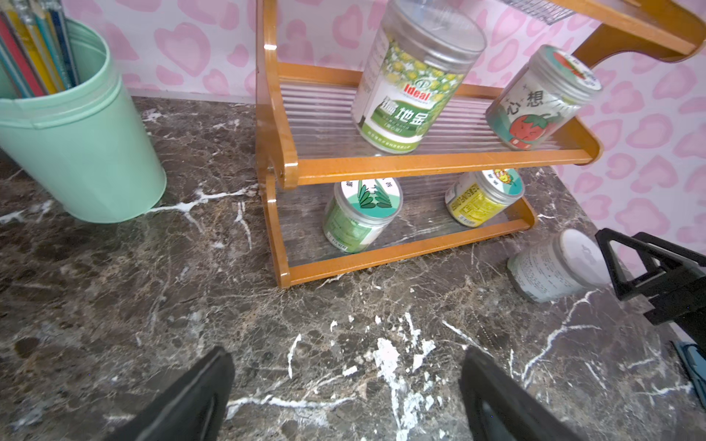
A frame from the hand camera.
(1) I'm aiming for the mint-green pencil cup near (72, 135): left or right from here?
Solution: left
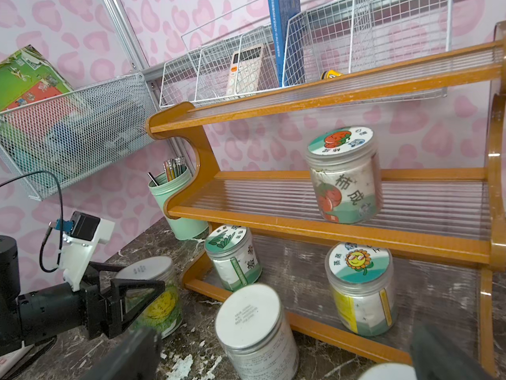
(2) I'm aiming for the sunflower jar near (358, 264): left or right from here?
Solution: right
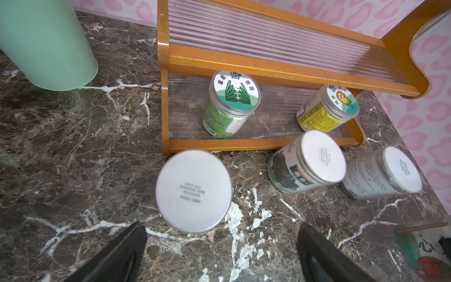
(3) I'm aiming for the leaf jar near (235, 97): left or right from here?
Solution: right
